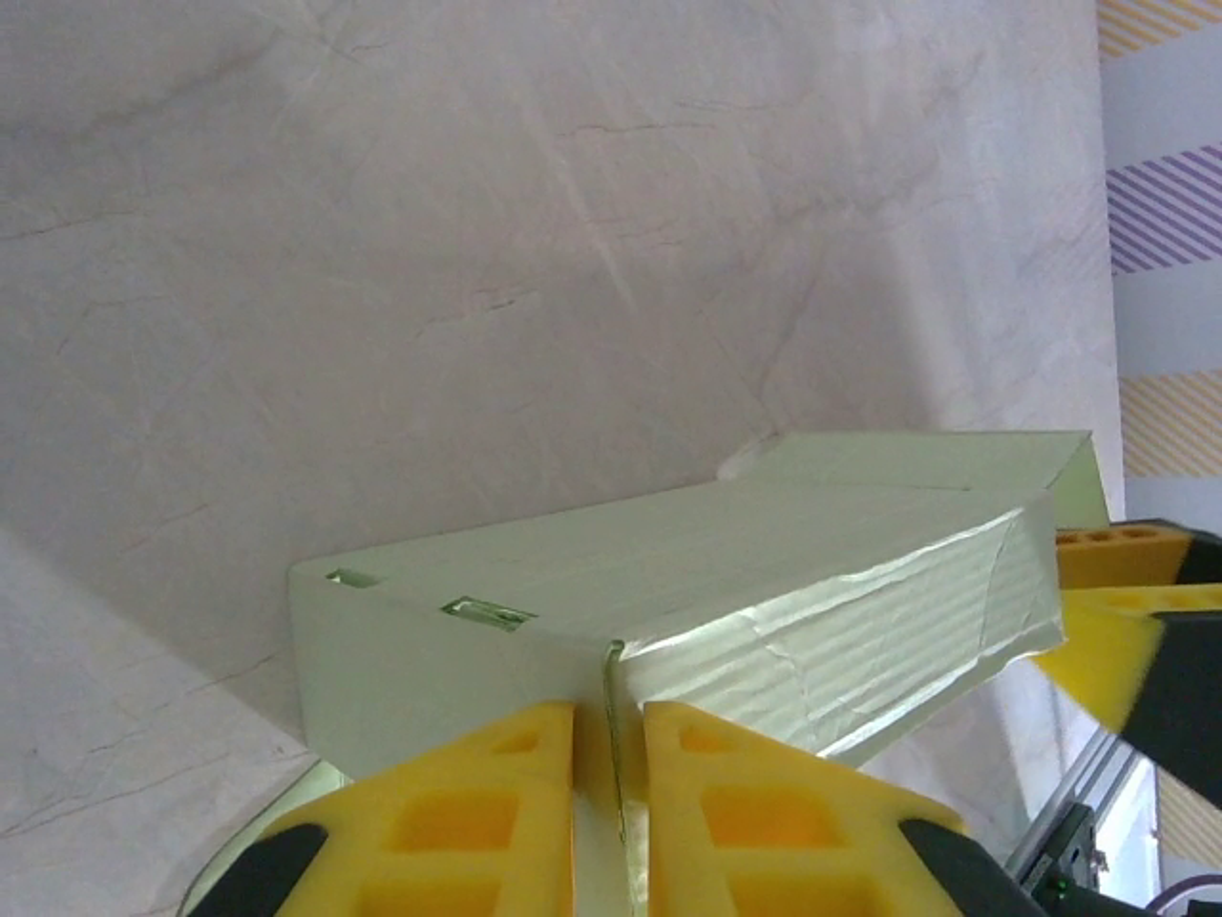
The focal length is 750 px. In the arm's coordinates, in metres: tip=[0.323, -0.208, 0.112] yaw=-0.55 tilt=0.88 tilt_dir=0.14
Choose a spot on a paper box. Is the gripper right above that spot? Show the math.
Paper box: at (816, 597)
Going straight down, the gripper lands at: (441, 690)
Gap right in the picture: about 0.034 m
Gap up in the picture: about 0.016 m
Picture right, in the arm's axes = (cos(yaw), sin(yaw)) = (cos(-0.55), sin(-0.55)) = (0.853, -0.523)
Picture up, in the arm's axes = (-sin(yaw), cos(yaw)) = (0.523, 0.853)
Move = gap right * picture right + gap up * picture up = 0.034 * (0.853, -0.523) + 0.016 * (0.523, 0.853) = (0.037, -0.004) m
Target = tip + move = (0.323, -0.208) + (0.037, -0.004) = (0.360, -0.212) m
Distance to move = sqrt(0.037^2 + (-0.004)^2) = 0.037 m
Lined up (within 0.02 m)? 0.037 >= 0.02, so no
